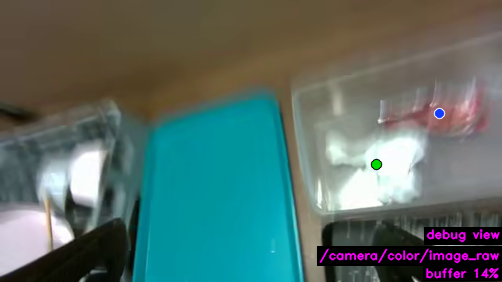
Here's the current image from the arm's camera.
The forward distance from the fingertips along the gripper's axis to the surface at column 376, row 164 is 25.2 cm.
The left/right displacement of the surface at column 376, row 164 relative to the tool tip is 18.5 cm to the right.
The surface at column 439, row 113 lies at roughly 35.8 cm from the camera.
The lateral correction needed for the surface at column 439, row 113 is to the right.
